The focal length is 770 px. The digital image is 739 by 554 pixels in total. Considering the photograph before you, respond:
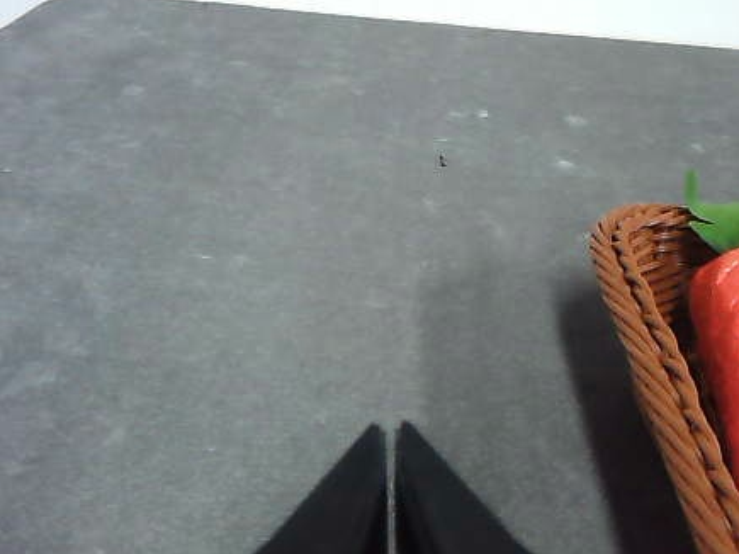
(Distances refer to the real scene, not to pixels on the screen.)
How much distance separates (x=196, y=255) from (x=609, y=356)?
0.651 feet

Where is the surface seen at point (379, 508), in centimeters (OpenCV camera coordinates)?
(0.1, 3.0, 10.1)

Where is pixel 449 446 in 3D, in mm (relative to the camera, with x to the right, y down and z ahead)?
(30, 63, 287)

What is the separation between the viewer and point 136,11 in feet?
2.25

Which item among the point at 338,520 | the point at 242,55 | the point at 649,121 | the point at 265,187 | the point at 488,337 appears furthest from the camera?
the point at 242,55

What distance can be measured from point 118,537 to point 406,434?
160 mm

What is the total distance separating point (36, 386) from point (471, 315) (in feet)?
0.60

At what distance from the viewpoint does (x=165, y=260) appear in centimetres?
37.4

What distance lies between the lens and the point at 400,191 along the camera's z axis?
1.458 ft

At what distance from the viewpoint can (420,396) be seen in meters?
0.31

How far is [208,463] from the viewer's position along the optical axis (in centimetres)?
27.4

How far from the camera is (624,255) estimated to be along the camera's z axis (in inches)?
10.70

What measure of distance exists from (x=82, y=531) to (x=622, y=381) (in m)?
0.21

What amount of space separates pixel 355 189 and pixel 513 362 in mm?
161

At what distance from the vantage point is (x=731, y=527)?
181 millimetres

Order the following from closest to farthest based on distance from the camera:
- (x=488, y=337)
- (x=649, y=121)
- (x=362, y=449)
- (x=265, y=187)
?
(x=362, y=449) < (x=488, y=337) < (x=265, y=187) < (x=649, y=121)

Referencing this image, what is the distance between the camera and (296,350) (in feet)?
1.07

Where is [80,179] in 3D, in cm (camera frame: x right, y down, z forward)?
(-15.8, -5.4, 43.1)

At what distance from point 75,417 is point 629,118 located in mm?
435

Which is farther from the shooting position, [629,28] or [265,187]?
[629,28]

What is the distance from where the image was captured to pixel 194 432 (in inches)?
11.23

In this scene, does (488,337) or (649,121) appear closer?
(488,337)
